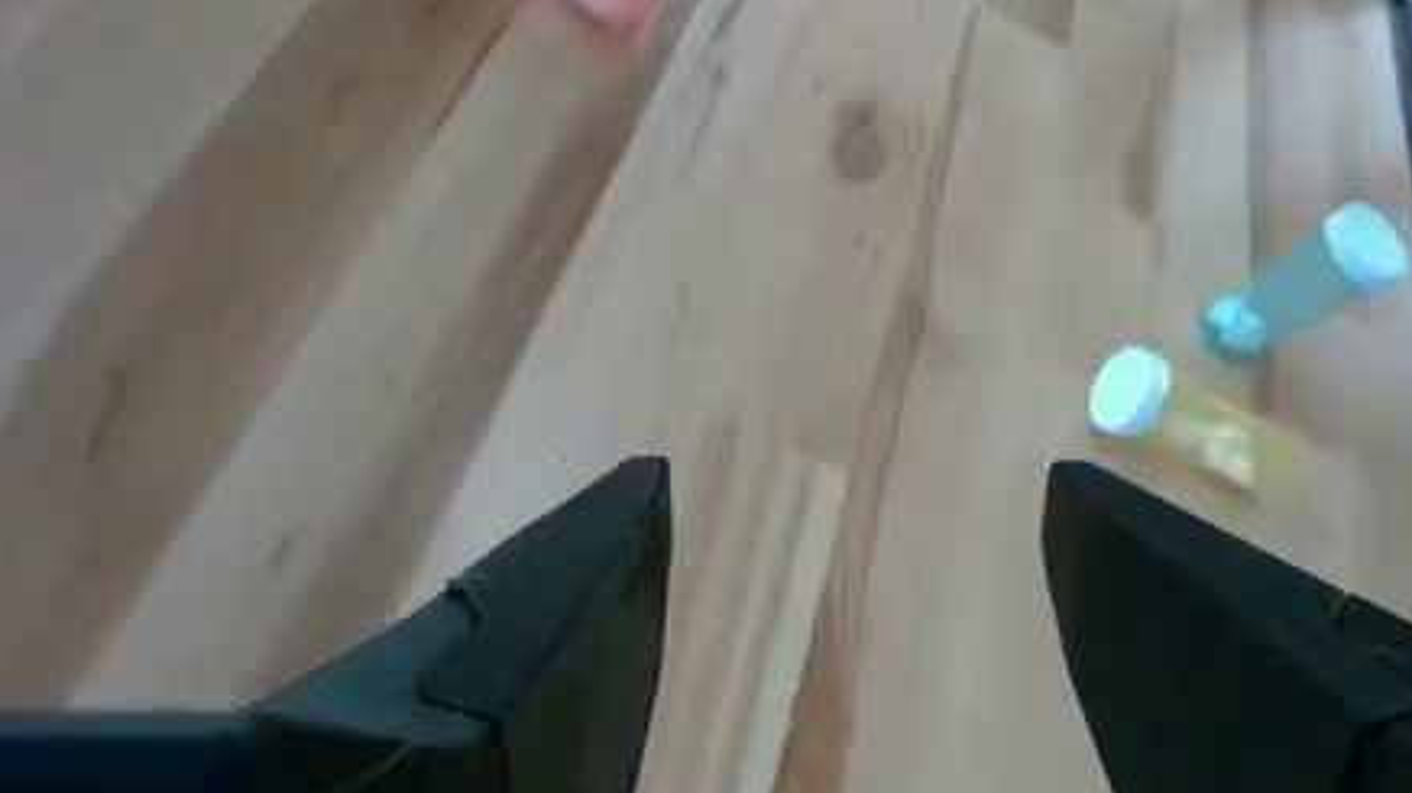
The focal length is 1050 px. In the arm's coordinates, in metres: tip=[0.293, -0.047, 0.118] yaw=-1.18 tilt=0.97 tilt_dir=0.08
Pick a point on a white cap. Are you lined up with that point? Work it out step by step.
White cap: pixel (1131, 390)
Spot straight below the gripper: (572, 733)
Error right in the image ≈ 0.148 m
Error up in the image ≈ 0.101 m
Image right, in the arm's axes = (cos(yaw), sin(yaw)) = (cos(-1.18), sin(-1.18)) = (0.381, -0.925)
Image up, in the arm's axes = (-sin(yaw), cos(yaw)) = (0.925, 0.381)
Move = error right × image right + error up × image up = 0.148 × (0.381, -0.925) + 0.101 × (0.925, 0.381) = (0.150, -0.098) m
Target = tip + move = (0.293, -0.047) + (0.150, -0.098) = (0.443, -0.145) m
Length of the move = √(0.150² + (-0.098)²) = 0.179 m
Lined up (within 0.02 m)? 0.179 ≥ 0.02, so no
